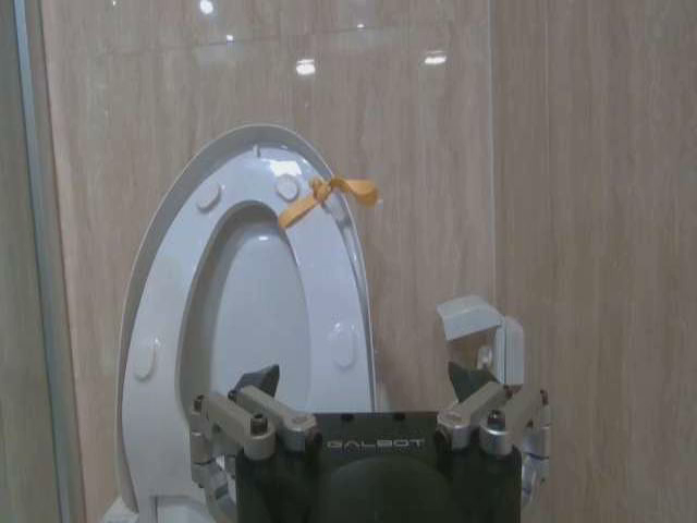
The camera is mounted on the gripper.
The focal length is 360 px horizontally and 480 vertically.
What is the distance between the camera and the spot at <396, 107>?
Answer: 0.812 metres.
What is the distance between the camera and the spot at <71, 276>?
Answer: 0.879 metres.
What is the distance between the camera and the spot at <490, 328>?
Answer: 0.683 metres.
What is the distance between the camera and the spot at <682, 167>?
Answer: 0.340 metres.
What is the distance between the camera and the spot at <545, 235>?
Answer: 0.597 metres.
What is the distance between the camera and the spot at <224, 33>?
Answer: 0.829 metres.
